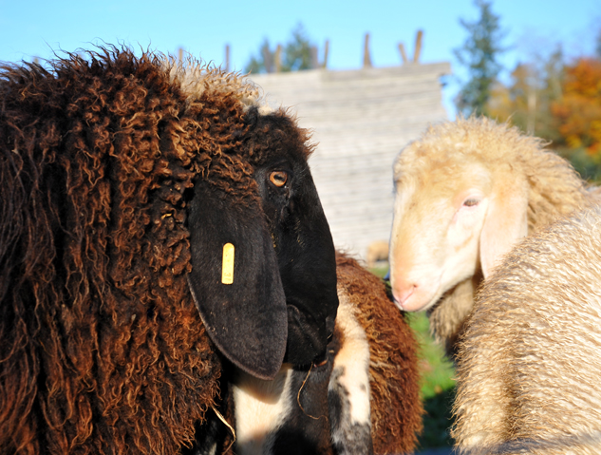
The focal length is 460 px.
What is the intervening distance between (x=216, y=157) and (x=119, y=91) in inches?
18.1

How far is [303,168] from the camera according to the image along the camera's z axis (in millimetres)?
2238

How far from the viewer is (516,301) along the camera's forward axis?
2.12 meters

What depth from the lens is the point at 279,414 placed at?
2.51 metres

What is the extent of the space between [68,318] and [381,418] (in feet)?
6.76

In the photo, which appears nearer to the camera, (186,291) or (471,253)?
(186,291)

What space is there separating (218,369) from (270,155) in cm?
100

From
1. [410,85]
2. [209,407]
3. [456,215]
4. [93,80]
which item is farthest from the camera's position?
[410,85]

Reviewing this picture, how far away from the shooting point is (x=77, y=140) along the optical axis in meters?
1.71

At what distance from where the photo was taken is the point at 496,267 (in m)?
2.79

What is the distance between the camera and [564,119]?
36562mm

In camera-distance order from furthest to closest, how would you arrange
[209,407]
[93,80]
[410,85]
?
[410,85]
[209,407]
[93,80]

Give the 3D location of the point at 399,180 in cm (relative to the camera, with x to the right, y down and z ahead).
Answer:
(78, -37, 363)

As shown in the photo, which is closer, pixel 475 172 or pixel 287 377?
pixel 287 377

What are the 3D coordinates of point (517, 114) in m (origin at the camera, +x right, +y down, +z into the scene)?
(19.48, -10.12, 41.25)

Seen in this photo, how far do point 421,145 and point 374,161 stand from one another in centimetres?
1612

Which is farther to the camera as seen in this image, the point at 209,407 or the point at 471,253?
the point at 471,253

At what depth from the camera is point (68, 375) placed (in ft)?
5.44

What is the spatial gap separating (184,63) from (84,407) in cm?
157

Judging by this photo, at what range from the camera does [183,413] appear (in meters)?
1.93

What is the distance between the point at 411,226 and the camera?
11.0 feet

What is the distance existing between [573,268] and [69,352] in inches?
80.0

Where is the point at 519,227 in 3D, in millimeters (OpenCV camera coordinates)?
(1574, 0, 3305)
